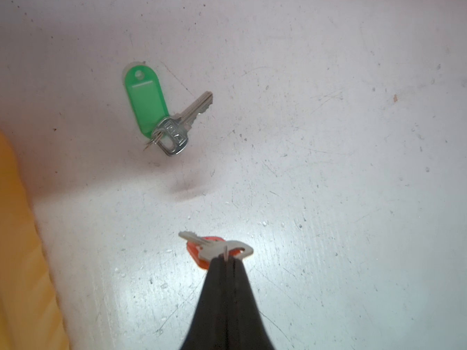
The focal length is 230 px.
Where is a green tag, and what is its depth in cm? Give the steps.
Pixel: (142, 83)
Edges: (131, 105), (162, 95)
Size in the image = √((162 − 131)² + (105 − 95)²) = 33 px
Real size ≈ 2.2 cm
Depth = focal length × real size / size in the image = 230 × 2.2 / 33 = 15.3 cm
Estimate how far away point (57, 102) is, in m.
0.150
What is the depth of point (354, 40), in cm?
20.8
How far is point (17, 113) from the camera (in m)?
0.145
